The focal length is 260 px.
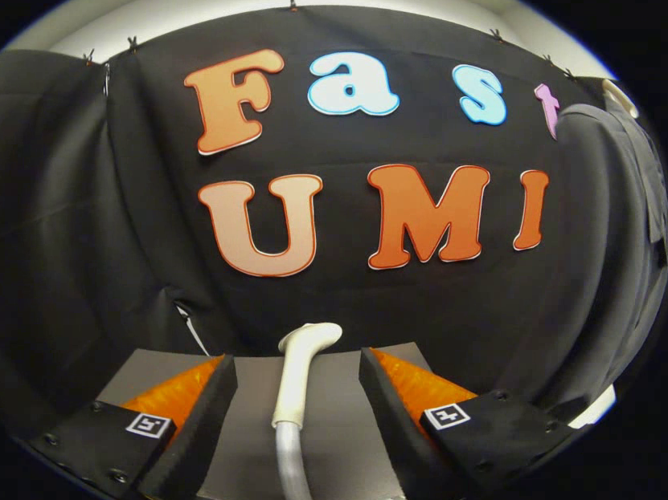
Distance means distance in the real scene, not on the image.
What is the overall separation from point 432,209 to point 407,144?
218 mm

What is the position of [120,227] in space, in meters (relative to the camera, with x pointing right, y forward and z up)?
(-0.671, 0.633, 0.086)

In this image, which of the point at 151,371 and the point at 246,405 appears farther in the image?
the point at 151,371

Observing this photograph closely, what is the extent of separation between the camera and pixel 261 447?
0.724 ft

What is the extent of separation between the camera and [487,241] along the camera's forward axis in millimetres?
738

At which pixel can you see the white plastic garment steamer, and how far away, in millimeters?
(300,369), 316 millimeters

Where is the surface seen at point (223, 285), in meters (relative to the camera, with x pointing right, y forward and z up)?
(-0.377, 0.844, -0.142)

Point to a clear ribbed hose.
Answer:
(293, 473)

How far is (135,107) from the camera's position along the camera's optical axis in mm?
549

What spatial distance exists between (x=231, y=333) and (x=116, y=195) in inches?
29.53

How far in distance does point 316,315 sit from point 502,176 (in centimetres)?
79.6

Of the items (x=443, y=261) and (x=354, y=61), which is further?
(x=443, y=261)

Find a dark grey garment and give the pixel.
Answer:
[637, 184]

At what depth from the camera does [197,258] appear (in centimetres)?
82.1

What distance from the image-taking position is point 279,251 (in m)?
0.771

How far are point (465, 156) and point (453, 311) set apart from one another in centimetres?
56.8

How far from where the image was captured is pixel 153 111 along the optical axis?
0.573m

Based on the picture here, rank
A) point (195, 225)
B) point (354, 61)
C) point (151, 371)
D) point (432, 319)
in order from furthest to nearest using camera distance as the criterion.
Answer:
point (432, 319), point (195, 225), point (354, 61), point (151, 371)

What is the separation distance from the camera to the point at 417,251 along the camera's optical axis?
0.752 metres

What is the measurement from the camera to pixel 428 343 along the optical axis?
34.02 inches
